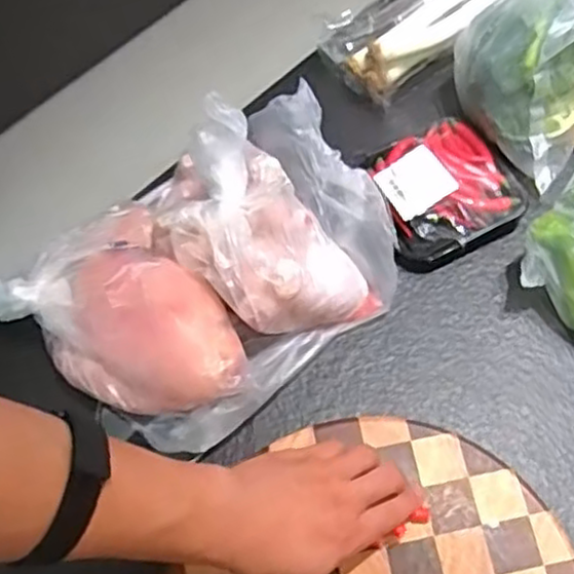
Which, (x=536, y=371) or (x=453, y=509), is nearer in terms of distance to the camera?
(x=453, y=509)

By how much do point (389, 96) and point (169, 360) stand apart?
369 mm

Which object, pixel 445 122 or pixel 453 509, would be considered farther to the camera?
pixel 445 122

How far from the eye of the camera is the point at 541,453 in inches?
23.30

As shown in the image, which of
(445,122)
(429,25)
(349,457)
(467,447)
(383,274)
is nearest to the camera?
(349,457)

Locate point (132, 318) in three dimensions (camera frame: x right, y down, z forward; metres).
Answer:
(-0.123, 0.026, 0.598)

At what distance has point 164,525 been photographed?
0.427 m

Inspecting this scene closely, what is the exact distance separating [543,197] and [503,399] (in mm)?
206

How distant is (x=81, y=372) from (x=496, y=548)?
36.4 cm

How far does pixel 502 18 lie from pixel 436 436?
0.384 metres

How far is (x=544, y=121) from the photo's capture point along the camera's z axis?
0.670 m

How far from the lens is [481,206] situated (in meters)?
0.680

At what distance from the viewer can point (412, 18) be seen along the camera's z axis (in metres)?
0.791

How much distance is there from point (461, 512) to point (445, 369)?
0.424 ft

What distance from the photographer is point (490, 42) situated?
666 mm

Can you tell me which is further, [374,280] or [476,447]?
[374,280]

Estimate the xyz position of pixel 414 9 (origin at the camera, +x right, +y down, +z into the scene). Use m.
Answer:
(0.139, -0.301, 0.789)

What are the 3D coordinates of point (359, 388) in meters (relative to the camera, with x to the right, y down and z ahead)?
(0.064, 0.089, 0.633)

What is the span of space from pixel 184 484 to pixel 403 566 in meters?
0.203

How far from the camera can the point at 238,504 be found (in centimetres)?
45.4

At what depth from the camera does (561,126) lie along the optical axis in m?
0.679

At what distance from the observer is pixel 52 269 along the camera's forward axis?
64.0 centimetres

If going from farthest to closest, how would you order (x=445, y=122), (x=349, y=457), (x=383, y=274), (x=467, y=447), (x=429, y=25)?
(x=429, y=25) > (x=445, y=122) > (x=383, y=274) > (x=467, y=447) > (x=349, y=457)
